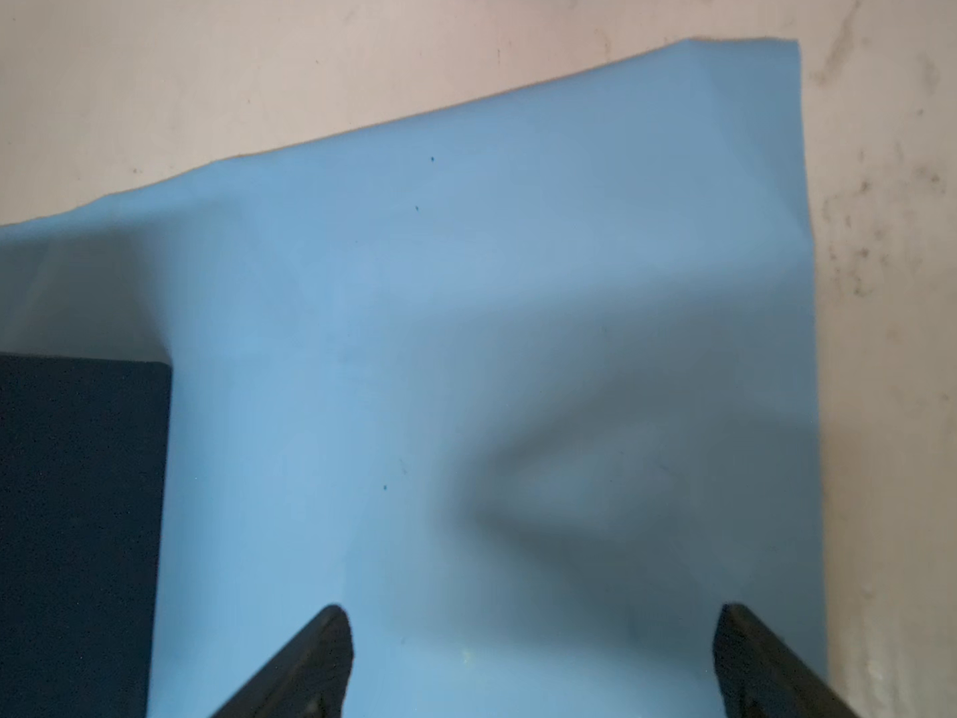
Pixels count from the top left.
**Give the depth of the box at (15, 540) relative to the camera.**
Looks like 12.5 centimeters.

**The box: left or right of the hand?**
It's left for the box.

